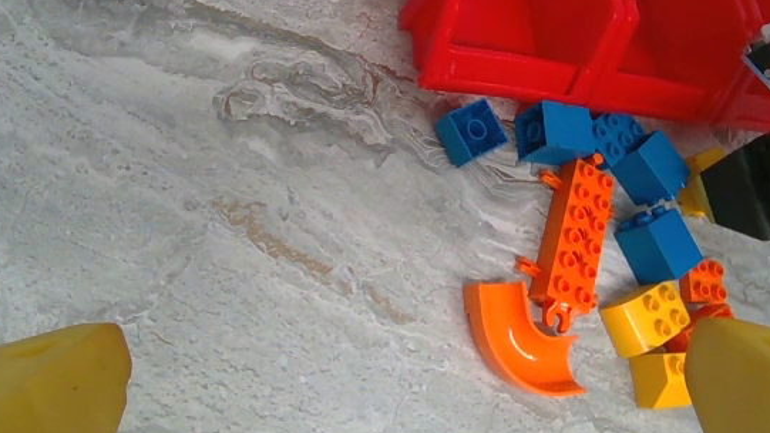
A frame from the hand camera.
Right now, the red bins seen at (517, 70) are 11 inches from the gripper tips.
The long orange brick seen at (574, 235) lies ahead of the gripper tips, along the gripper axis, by 9 inches.
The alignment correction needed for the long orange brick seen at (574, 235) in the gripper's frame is 4 inches to the right and 5 inches down.
